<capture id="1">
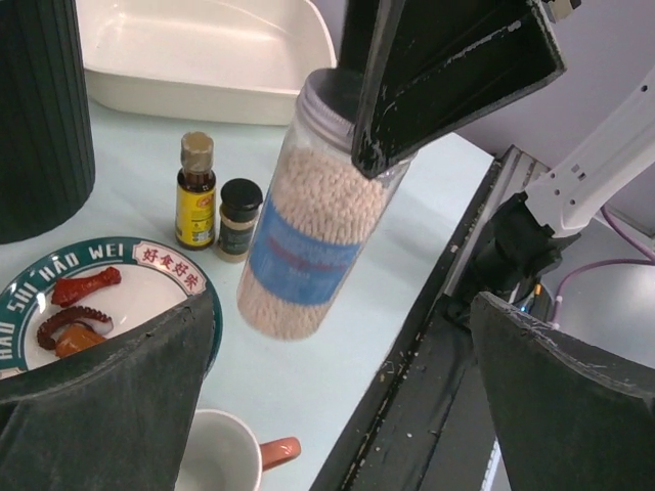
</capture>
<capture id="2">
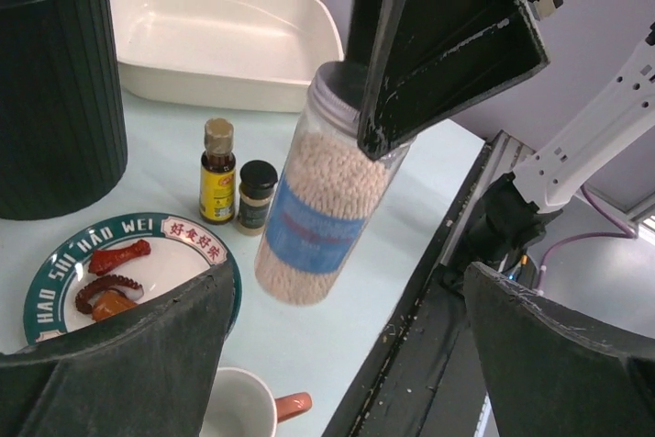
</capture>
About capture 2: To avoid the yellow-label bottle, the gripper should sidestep right.
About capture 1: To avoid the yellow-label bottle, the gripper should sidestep right.
